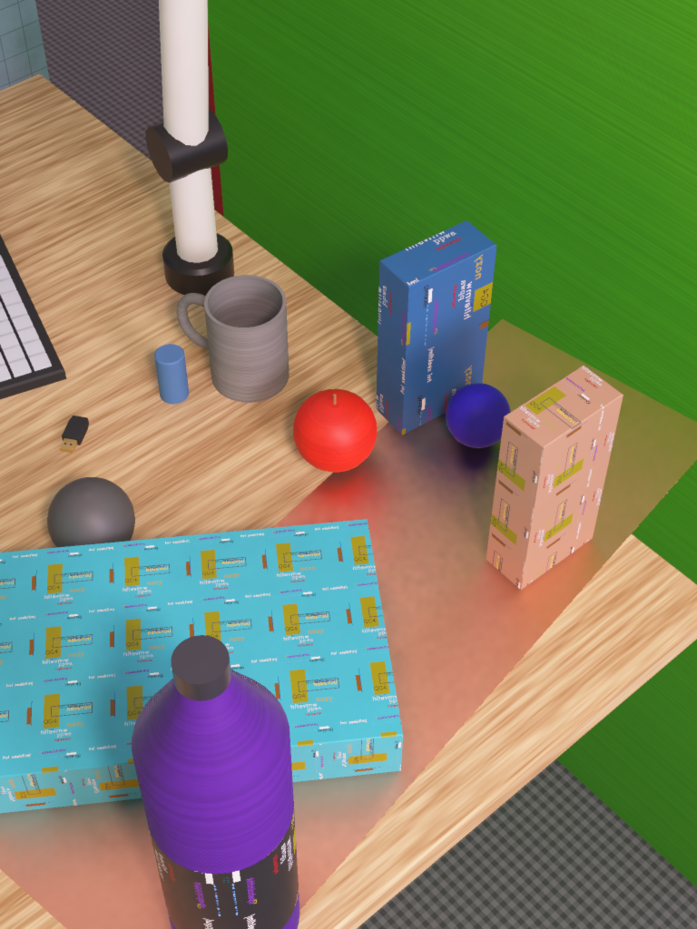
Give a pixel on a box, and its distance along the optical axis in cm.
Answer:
(552, 474), 103.7 cm

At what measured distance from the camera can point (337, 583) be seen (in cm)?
107.0

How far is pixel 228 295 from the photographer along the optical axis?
1257 mm

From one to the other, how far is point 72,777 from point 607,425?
467 mm

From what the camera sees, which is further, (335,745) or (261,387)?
(261,387)

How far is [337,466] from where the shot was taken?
1183mm

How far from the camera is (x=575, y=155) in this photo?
1.373 m

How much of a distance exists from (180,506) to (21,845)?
1.057 feet

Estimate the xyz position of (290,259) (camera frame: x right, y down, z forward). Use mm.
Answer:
(-79, -282, 1919)

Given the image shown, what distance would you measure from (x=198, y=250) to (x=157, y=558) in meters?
0.372

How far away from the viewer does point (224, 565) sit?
3.546ft

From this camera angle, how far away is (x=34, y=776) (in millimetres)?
965

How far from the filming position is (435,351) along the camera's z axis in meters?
1.189

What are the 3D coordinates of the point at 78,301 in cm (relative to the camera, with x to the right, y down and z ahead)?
(-26.3, -15.9, 135.9)

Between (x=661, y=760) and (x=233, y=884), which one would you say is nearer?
(x=233, y=884)

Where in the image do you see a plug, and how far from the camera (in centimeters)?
[73, 433], 123.1 centimeters

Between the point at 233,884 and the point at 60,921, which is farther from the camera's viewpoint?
the point at 60,921

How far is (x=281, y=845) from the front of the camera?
2.697 ft

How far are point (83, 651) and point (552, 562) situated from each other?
382 mm
